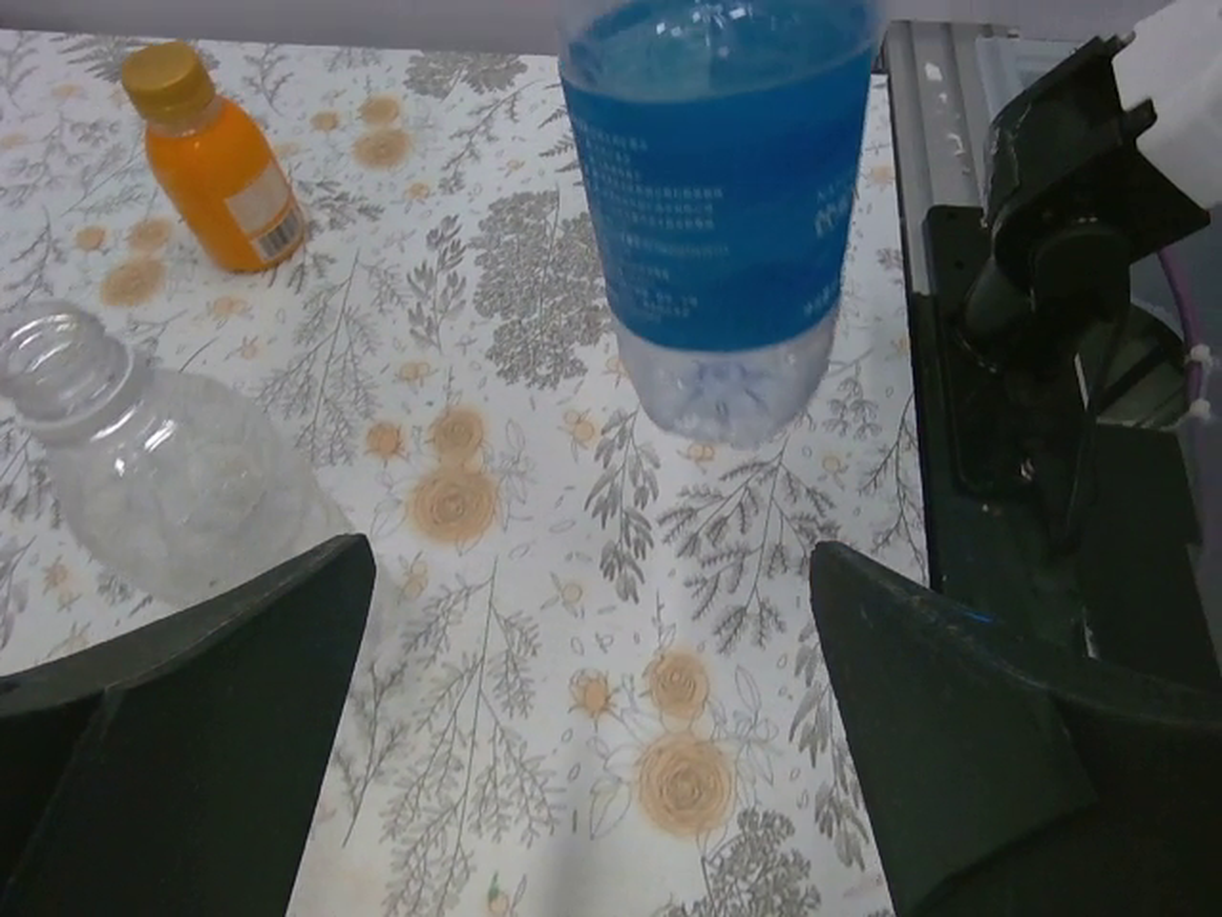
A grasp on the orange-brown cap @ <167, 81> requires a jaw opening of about 3.7 cm.
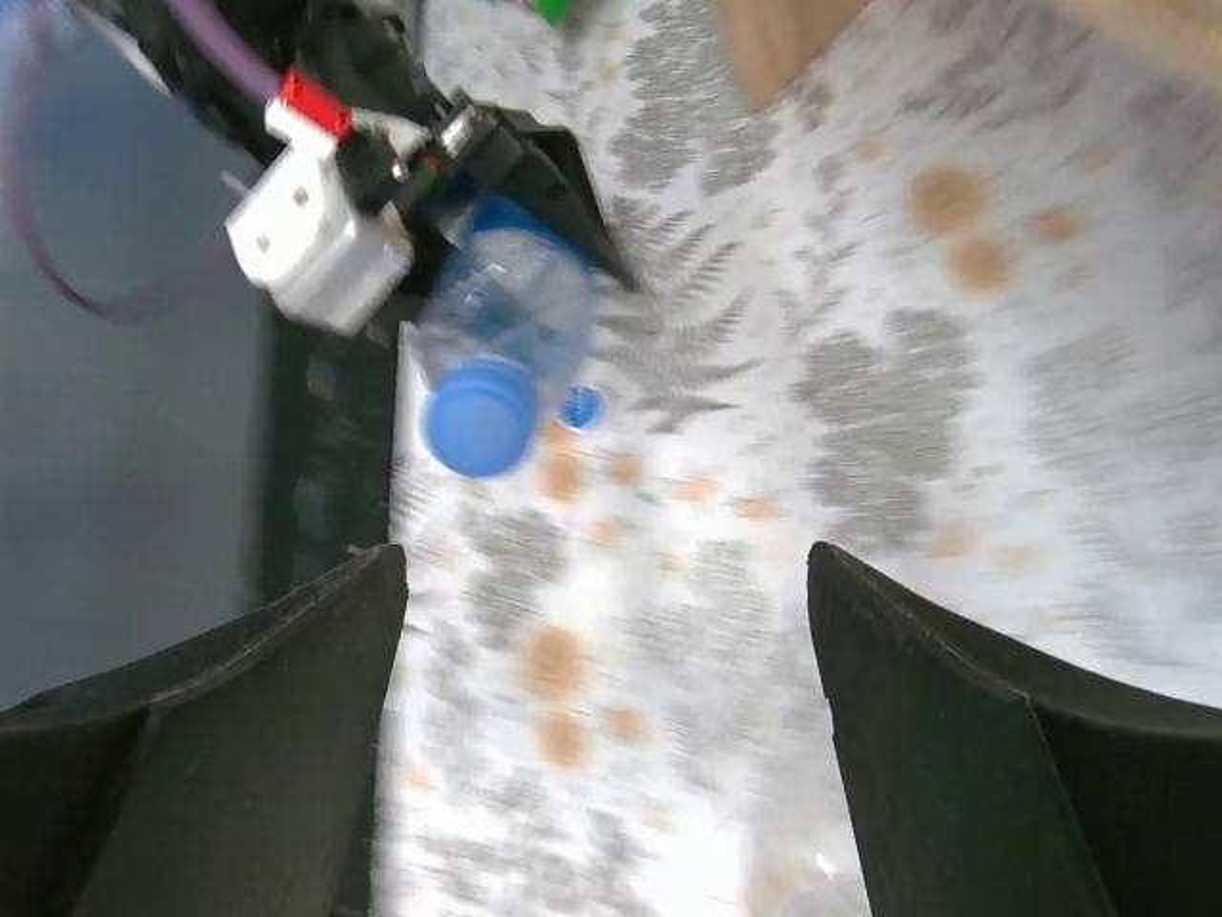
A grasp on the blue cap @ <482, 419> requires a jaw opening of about 3.0 cm.
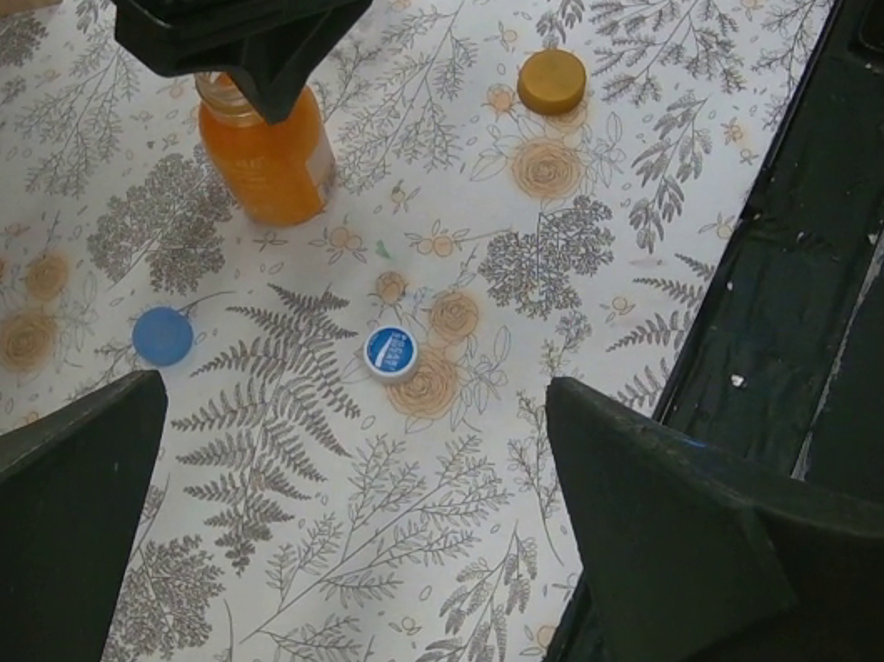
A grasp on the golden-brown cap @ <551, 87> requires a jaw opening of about 3.8 cm.
